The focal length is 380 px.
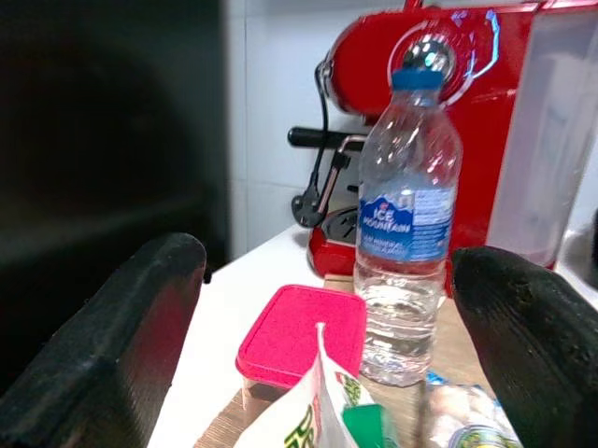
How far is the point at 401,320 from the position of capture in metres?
0.25

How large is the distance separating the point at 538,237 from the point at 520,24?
0.18 m

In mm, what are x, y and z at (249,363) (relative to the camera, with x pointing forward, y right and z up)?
(195, -25, -74)

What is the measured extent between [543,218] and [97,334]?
0.37 meters

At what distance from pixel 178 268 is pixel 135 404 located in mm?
26

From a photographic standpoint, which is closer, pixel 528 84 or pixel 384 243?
pixel 384 243

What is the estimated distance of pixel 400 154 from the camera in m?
0.22

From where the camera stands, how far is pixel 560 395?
6.0 centimetres

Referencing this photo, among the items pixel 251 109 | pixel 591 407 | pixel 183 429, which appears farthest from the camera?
pixel 251 109

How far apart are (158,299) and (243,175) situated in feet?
2.08

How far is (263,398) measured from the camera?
0.640ft

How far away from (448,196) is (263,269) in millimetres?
263

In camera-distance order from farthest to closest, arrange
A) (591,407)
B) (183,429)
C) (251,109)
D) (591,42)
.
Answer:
(251,109), (591,42), (183,429), (591,407)

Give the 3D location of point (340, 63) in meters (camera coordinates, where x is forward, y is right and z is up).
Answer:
(0.366, 0.042, 0.152)

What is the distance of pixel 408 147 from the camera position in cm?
22.0

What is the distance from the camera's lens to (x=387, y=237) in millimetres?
230

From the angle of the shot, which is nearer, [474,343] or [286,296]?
[474,343]

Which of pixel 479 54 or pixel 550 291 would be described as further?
pixel 479 54

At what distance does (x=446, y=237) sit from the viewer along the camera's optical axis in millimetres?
237

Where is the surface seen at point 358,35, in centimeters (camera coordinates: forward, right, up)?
(35.2, 5.7, 17.3)

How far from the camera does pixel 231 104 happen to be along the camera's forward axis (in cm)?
64.7

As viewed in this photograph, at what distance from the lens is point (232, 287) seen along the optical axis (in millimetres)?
401
